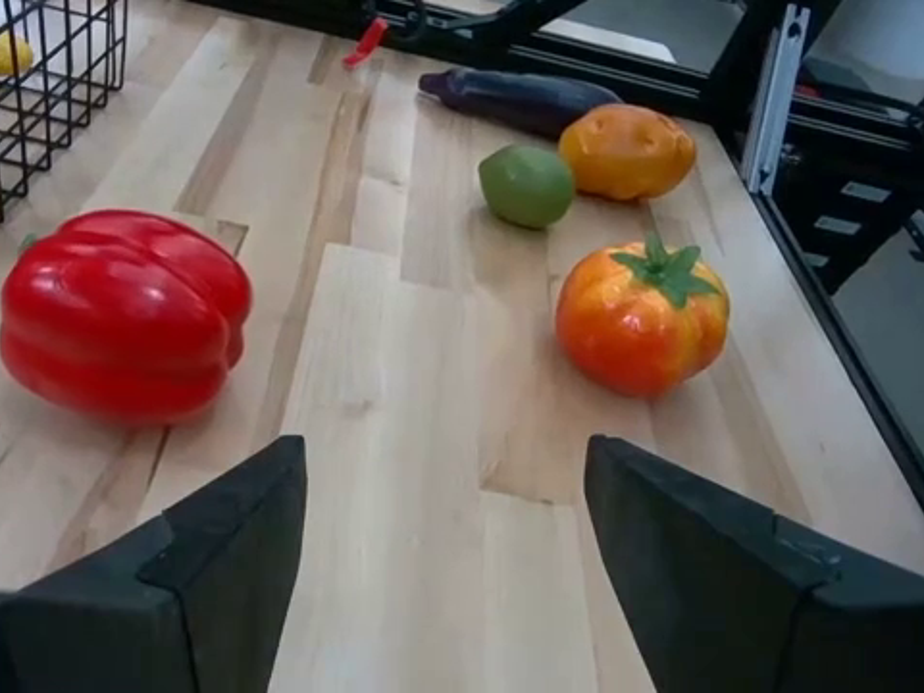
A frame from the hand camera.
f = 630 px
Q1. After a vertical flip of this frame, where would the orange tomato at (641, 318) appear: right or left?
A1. Right.

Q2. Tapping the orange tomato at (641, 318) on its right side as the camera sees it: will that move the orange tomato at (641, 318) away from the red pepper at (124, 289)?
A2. No.

